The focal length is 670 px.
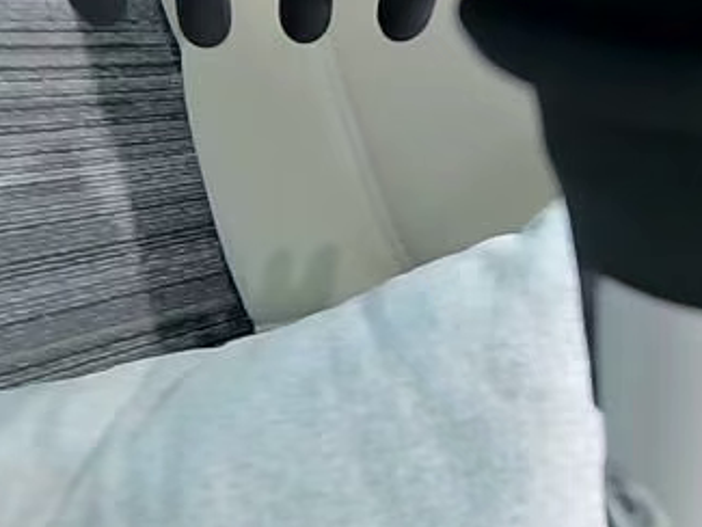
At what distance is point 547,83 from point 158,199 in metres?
0.62

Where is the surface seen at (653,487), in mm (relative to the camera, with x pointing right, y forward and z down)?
(33, 80, 24)

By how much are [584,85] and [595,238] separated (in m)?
0.02

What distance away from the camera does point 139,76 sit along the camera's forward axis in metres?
0.66

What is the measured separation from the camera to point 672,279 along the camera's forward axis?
2.59 inches

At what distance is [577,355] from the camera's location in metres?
0.22

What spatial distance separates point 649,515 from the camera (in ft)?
0.27

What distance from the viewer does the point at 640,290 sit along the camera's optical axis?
0.07 metres

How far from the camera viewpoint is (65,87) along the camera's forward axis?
597mm

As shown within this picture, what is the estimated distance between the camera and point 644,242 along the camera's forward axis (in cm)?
6.5

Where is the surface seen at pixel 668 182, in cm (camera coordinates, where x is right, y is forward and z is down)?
(2.6, 6.0, -0.7)

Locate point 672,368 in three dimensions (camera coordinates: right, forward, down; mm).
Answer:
(31, 71, 10)

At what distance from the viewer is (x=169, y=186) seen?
2.143ft

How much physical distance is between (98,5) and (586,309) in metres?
0.13

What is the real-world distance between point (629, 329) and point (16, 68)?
0.62 metres

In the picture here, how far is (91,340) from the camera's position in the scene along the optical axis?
1.859 ft
